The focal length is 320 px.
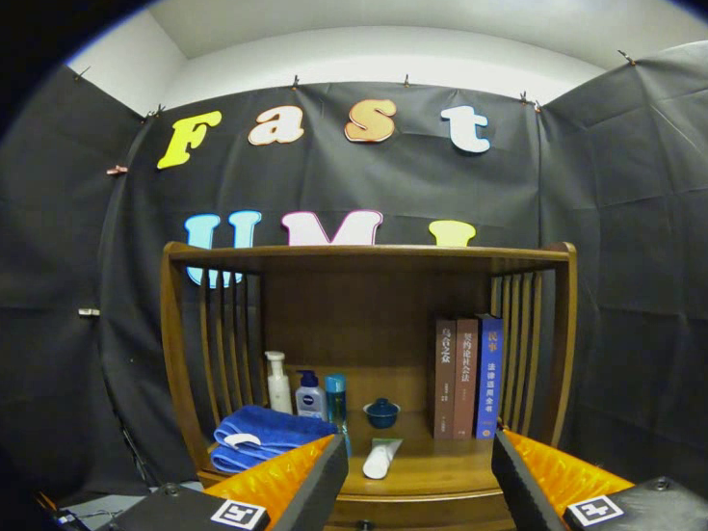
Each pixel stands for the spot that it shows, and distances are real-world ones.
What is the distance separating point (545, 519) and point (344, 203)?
43.33 inches

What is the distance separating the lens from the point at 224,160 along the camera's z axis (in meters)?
1.145

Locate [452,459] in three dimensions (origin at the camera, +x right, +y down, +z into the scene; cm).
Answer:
(15.0, 36.7, 41.1)

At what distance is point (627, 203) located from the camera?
2.216 ft

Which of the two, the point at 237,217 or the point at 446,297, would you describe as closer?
the point at 446,297

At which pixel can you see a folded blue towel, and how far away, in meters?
[257, 434], 0.424 meters

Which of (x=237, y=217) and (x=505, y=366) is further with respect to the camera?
(x=237, y=217)

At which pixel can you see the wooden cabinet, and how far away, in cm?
(373,354), 68.8 cm

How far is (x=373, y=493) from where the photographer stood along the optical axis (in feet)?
1.078

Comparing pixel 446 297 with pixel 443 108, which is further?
pixel 443 108

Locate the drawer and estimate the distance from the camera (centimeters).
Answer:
[411,513], 29.9 centimeters

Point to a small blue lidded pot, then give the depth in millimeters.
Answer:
[381, 412], 556 millimeters

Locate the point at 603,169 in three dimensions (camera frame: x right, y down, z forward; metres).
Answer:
(0.801, -0.422, 0.774)

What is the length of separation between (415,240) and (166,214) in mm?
1022

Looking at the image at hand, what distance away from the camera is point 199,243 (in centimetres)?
111.8

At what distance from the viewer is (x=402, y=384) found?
670 mm

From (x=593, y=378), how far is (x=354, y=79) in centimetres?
163.1

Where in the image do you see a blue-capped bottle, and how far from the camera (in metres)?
[308,395], 0.586 metres

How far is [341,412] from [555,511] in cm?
57.2

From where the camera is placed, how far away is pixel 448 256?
35.6 cm

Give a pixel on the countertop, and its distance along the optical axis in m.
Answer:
(440, 464), 0.395 m

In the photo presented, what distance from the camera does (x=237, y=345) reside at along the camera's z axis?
60.0 cm

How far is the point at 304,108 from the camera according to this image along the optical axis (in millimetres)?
1149
